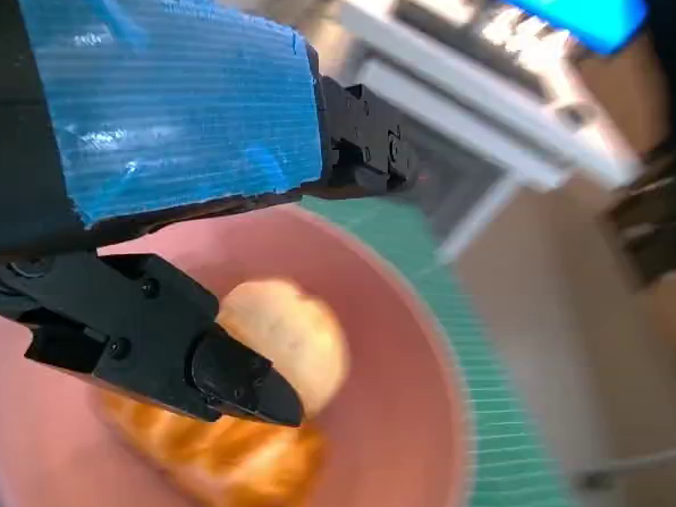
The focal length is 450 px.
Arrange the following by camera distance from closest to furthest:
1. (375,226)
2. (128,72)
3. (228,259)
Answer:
(128,72), (228,259), (375,226)

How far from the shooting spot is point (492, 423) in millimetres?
350

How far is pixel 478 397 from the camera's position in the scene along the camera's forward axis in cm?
36.3

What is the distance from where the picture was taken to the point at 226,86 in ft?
0.212

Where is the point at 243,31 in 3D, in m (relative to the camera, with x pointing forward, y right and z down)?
(0.067, -0.014, -0.034)

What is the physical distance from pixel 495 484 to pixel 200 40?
338 mm

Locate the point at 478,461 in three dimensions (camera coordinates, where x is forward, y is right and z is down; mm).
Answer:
(316, 100, 148)

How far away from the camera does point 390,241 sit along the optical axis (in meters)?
0.472

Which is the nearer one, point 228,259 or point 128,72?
point 128,72

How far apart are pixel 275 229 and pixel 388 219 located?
264mm

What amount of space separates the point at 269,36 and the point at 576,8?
120.0cm

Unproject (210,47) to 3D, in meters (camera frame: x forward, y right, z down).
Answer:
(0.062, -0.018, -0.029)

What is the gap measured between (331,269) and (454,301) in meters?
0.224

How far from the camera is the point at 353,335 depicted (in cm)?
26.0

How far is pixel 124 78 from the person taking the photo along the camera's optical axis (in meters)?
0.053

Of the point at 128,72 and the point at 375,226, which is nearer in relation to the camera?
the point at 128,72

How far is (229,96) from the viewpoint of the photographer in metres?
0.065

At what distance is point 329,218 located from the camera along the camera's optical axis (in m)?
0.447

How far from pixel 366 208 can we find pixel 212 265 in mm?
276

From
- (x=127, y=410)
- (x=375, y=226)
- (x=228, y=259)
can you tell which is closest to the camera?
(x=127, y=410)

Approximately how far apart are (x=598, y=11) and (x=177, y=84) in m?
1.230

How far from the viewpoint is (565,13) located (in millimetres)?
1018
